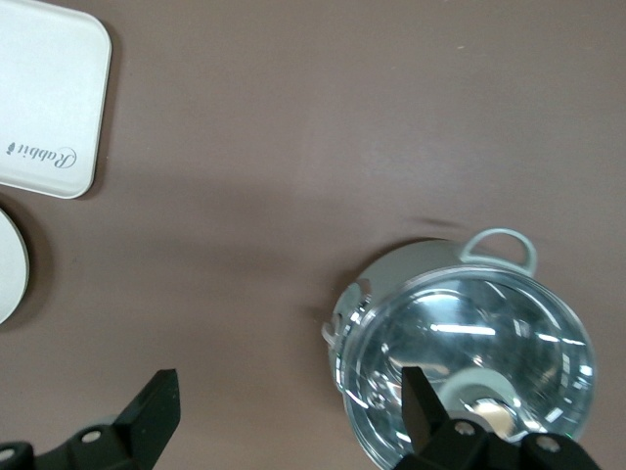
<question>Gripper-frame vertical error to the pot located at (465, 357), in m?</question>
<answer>Move the gripper 0.112 m down.</answer>
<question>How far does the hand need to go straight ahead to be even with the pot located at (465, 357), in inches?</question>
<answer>Approximately 10.2 in.</answer>
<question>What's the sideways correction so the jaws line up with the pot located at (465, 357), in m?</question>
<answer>Estimate: 0.187 m to the right.</answer>
